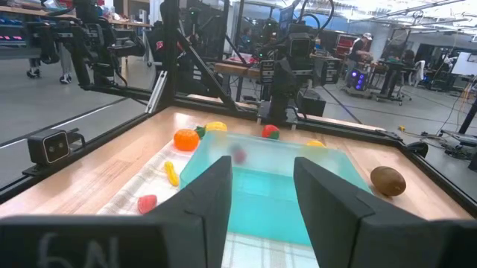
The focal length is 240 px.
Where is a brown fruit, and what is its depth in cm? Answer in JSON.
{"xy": [388, 181], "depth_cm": 44.3}
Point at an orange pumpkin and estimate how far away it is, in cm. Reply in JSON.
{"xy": [186, 137], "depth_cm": 49.4}
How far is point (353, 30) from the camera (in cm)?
487.2
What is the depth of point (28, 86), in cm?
357.9
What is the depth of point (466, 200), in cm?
45.4
